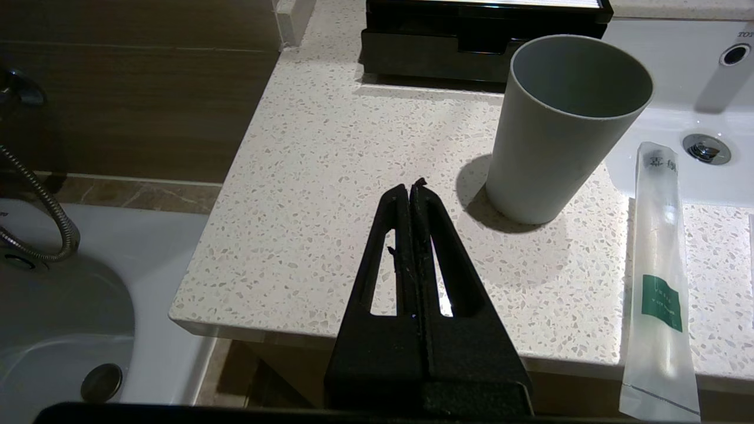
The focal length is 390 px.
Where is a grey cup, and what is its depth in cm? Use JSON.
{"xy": [560, 123], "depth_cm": 21.4}
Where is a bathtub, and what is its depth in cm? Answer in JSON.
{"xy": [65, 330], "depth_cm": 57.0}
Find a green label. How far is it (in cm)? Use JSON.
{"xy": [660, 277], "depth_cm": 24.3}
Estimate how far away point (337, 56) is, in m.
0.411
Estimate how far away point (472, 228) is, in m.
0.287
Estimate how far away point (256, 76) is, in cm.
48.3
